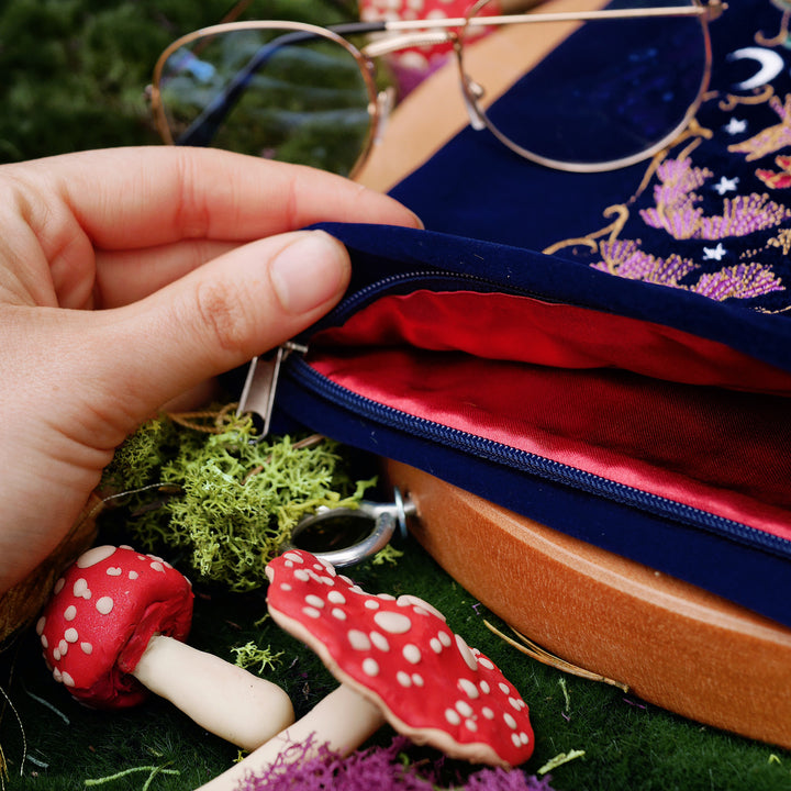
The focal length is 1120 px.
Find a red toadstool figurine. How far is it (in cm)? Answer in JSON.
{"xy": [148, 649], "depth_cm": 21.1}
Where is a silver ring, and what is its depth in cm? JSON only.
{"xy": [358, 544], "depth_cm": 22.9}
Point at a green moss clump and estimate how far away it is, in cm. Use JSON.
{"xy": [224, 492], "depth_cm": 22.5}
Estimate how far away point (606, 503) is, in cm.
21.3
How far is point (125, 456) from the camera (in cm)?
23.7
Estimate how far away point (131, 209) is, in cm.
26.5
